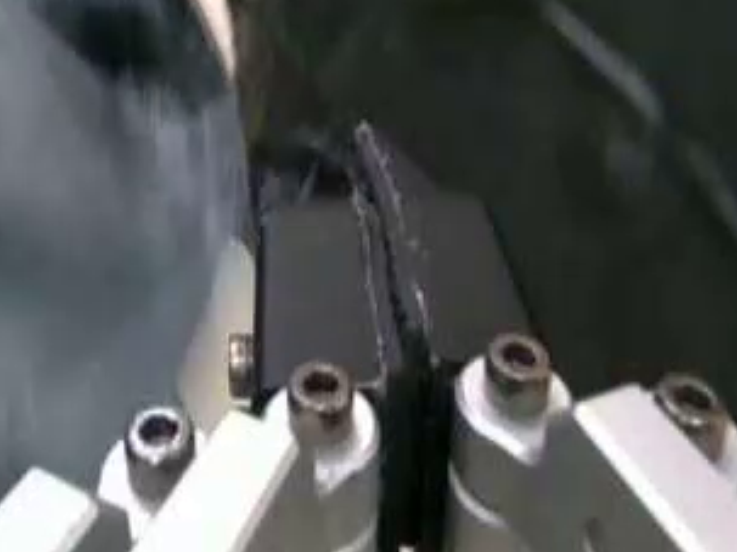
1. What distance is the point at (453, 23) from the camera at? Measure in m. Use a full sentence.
The depth of the point at (453, 23) is 0.256 m.
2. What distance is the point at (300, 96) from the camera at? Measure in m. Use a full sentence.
The depth of the point at (300, 96) is 0.306 m.
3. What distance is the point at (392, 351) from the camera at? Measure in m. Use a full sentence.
The depth of the point at (392, 351) is 0.097 m.
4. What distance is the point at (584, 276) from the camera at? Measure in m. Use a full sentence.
The depth of the point at (584, 276) is 0.285 m.
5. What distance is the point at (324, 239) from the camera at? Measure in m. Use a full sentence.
The depth of the point at (324, 239) is 0.114 m.
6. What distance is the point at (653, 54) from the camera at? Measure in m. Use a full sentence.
The depth of the point at (653, 54) is 0.245 m.
